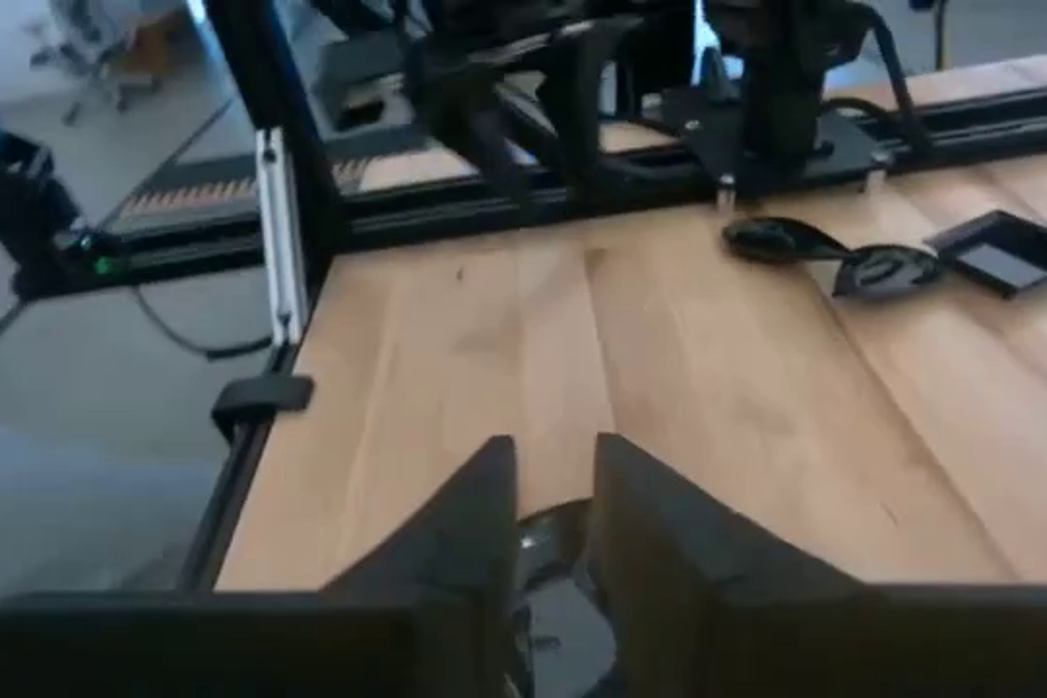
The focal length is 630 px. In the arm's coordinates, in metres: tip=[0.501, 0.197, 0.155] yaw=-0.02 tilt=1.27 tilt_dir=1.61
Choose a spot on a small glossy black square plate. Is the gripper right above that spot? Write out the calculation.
Small glossy black square plate: at (1001, 251)
Spot straight below the gripper: below the image
Gap right in the image ≈ 0.264 m
Gap up in the image ≈ 0.252 m
Image right, in the arm's axes = (cos(yaw), sin(yaw)) = (cos(-0.02), sin(-0.02)) = (1.000, -0.020)
Image up, in the arm's axes = (-sin(yaw), cos(yaw)) = (0.020, 1.000)
Move = gap right × image right + gap up × image up = 0.264 × (1.000, -0.020) + 0.252 × (0.020, 1.000) = (0.269, 0.247) m
Target = tip + move = (0.501, 0.197) + (0.269, 0.247) = (0.770, 0.444) m
Length of the move = √(0.269² + 0.247²) = 0.365 m
Lined up (within 0.02 m)? 0.365 ≥ 0.02, so no
